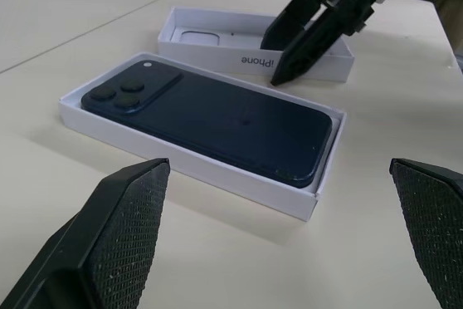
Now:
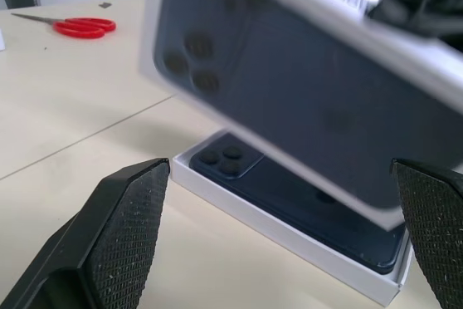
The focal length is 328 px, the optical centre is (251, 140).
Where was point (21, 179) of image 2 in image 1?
out of view
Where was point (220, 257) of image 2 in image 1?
hidden
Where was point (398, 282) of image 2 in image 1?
[316, 192]
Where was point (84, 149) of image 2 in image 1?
out of view
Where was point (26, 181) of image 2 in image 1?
out of view
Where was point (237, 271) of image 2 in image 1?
hidden
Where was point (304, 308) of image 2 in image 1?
[225, 236]
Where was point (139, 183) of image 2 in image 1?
on the gripper
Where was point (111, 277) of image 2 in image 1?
on the gripper
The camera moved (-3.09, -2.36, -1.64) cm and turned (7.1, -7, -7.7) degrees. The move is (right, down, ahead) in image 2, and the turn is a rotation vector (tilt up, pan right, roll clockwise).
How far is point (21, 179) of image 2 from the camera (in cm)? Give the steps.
Same point in image 1: out of view, so can't triangulate
Depth by eye ≈ 22.3 cm
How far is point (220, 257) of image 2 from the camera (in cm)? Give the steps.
Same point in image 1: hidden, so can't triangulate
Depth by eye ≈ 19.7 cm
